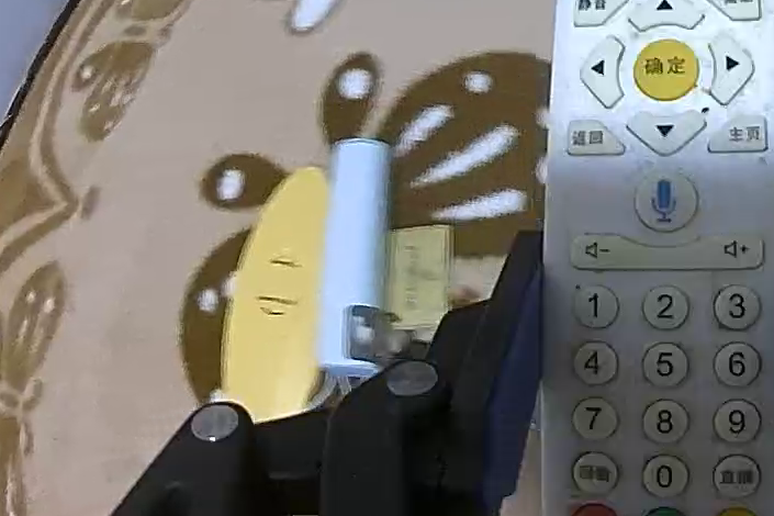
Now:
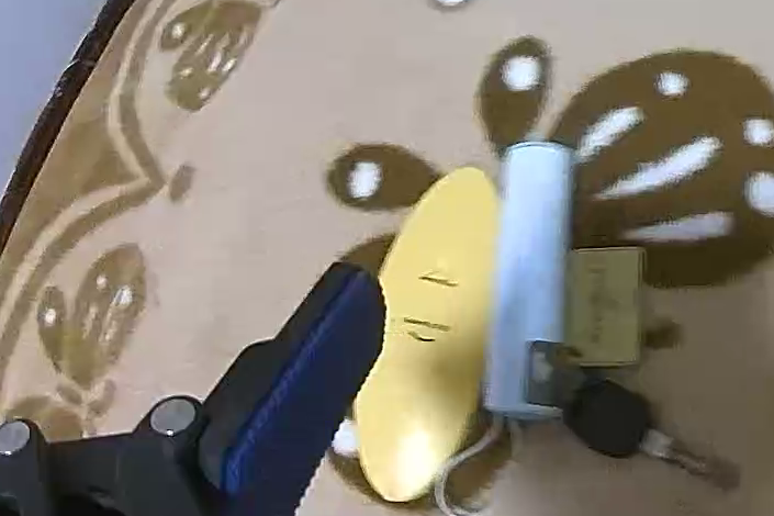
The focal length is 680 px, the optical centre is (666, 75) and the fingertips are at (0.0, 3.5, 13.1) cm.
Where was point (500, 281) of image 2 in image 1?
[327, 258]
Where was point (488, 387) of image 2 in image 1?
[319, 347]
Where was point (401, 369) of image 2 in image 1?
[257, 339]
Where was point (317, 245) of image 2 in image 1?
[194, 243]
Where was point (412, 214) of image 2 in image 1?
[265, 209]
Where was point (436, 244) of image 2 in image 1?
[283, 232]
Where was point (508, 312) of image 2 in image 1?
[335, 283]
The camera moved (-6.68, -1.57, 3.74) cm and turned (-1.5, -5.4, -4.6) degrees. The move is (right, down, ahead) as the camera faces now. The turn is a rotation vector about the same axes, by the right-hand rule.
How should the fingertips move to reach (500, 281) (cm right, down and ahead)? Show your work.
In image 1: (327, 258)
Lens distortion: too large to triangulate
Depth by eye ≈ 24.6 cm
Right of the camera ≈ -6.4 cm
Down from the camera ≈ 7.9 cm
Offset = (right, down, depth) - fingertips = (-6.4, 7.9, 24.6) - (0.0, 3.5, 13.1) = (-6.4, 4.4, 11.5) cm
Would closing now pinch that exact spot? no
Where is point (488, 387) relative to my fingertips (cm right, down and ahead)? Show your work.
In image 1: (319, 347)
Lens distortion: too large to triangulate
Depth by eye ≈ 22.5 cm
Right of the camera ≈ -6.6 cm
Down from the camera ≈ 11.4 cm
Offset = (right, down, depth) - fingertips = (-6.6, 11.4, 22.5) - (0.0, 3.5, 13.1) = (-6.6, 7.9, 9.4) cm
Would closing now pinch that exact spot? no
